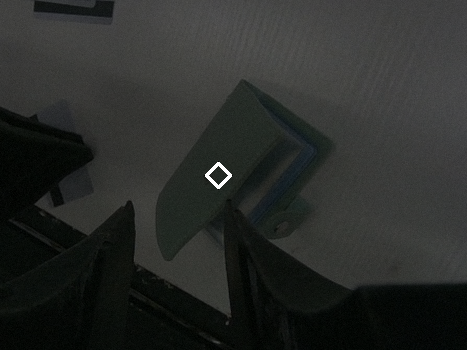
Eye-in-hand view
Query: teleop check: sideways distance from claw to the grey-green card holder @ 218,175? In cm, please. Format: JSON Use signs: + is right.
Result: {"right_cm": 2.1}
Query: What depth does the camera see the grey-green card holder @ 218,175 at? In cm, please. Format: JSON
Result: {"estimate_cm": 24.2}
